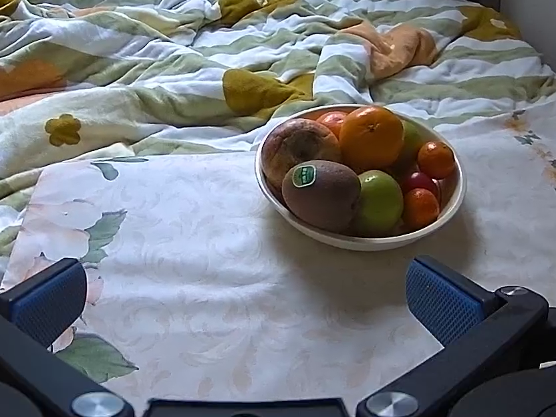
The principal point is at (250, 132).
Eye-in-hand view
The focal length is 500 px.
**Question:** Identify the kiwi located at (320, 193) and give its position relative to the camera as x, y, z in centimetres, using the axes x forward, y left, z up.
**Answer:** (37.3, -5.6, -3.3)

